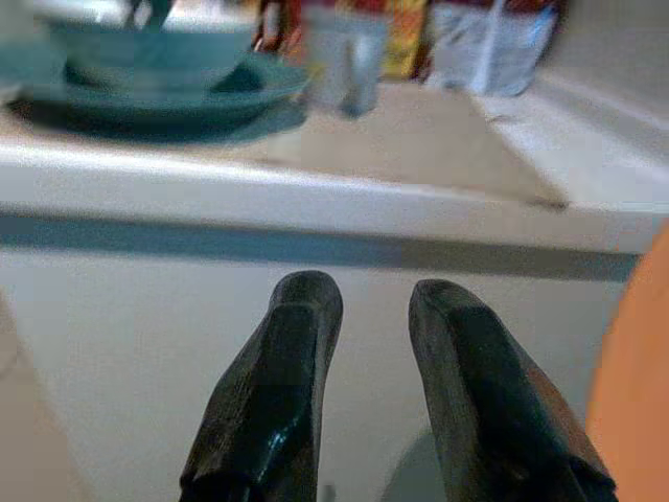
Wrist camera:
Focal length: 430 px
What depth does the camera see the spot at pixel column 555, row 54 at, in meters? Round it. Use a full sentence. The spot at pixel column 555, row 54 lies at roughly 0.55 m from the camera.
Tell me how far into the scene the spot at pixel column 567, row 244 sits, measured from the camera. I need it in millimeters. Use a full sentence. Relative to the camera, the spot at pixel column 567, row 244 sits at a depth of 293 mm.
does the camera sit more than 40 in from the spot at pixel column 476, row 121 No
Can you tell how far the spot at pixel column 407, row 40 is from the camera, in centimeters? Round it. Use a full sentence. The camera sees the spot at pixel column 407, row 40 at a depth of 55 cm.
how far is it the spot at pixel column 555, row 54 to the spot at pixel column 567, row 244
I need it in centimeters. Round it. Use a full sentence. The spot at pixel column 567, row 244 lies at a distance from the spot at pixel column 555, row 54 of about 38 cm.
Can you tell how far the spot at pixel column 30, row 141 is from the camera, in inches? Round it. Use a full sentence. The estimated depth of the spot at pixel column 30, row 141 from the camera is 10 in.
